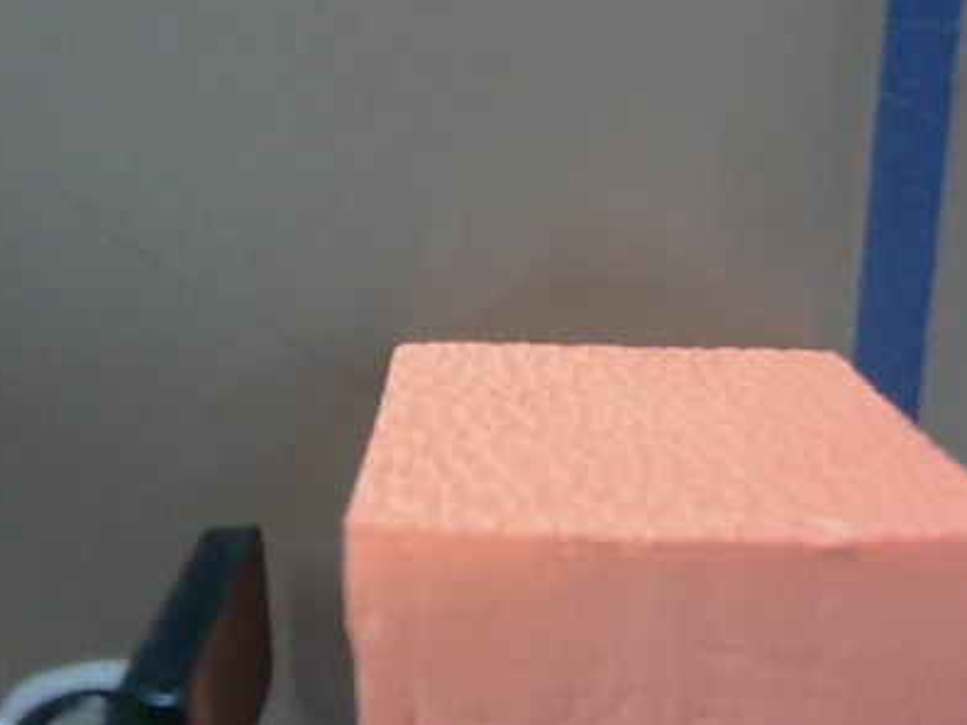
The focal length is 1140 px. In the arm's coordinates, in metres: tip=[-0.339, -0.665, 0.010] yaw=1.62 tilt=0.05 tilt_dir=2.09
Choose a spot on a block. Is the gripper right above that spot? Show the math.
Block: at (687, 606)
Spot straight below the gripper: (592, 561)
Offset right in the picture ≈ 0.003 m
Offset up in the picture ≈ 0.022 m, after correcting for the viewing angle (in raw pixels, the point is below the landing spot)
Picture right, in the arm's axes = (cos(yaw), sin(yaw)) = (cos(1.62), sin(1.62)) = (-0.049, 0.999)
Picture up, in the arm's axes = (-sin(yaw), cos(yaw)) = (-0.999, -0.049)
Move = offset right × picture right + offset up × picture up = 0.003 × (-0.049, 0.999) + 0.022 × (-0.999, -0.049) = (-0.022, 0.002) m
Target = tip + move = (-0.339, -0.665) + (-0.022, 0.002) = (-0.361, -0.663) m
Length of the move = √((-0.022)² + 0.002²) = 0.022 m
Lined up (within 0.02 m)? 0.022 ≥ 0.02, so no
